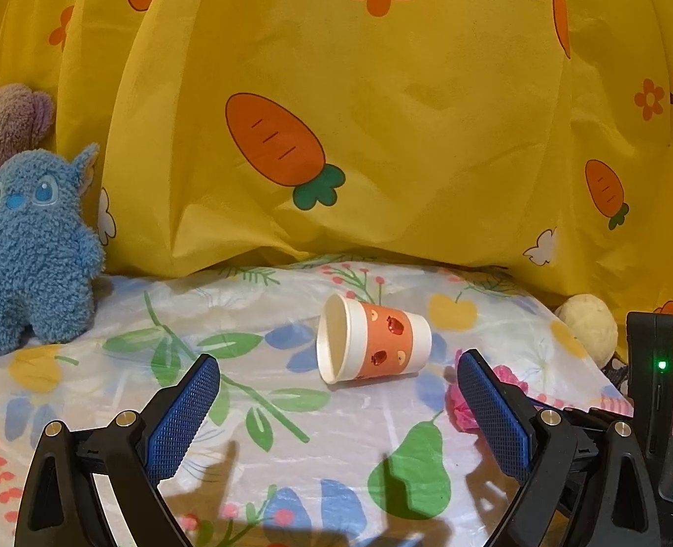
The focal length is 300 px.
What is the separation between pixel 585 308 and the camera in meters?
0.363

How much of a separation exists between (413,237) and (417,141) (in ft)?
0.385

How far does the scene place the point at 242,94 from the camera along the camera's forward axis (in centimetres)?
26.6

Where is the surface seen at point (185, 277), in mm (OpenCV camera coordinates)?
(-167, 5, 302)

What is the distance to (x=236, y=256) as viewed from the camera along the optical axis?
332 mm

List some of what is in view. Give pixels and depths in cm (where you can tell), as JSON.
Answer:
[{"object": "yellow carrot-print curtain", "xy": [391, 156], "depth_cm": 30.6}, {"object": "blue plush", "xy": [27, 266]}, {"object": "pink bag", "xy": [455, 406], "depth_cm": 21.9}]

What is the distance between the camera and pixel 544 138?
0.775ft

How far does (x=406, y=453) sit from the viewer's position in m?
0.184

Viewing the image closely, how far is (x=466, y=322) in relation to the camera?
323 mm

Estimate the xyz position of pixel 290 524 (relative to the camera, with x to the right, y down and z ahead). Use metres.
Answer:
(-0.027, 0.147, 0.129)

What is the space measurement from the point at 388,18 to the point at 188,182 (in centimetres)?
27.1

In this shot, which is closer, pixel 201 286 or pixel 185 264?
pixel 185 264

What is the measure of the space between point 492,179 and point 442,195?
6.0cm

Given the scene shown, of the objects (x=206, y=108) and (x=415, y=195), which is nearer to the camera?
(x=206, y=108)

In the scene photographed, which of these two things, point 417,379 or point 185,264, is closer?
point 417,379

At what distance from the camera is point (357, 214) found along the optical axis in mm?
352

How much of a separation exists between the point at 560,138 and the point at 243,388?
0.398 metres

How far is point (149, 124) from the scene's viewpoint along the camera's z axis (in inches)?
7.44
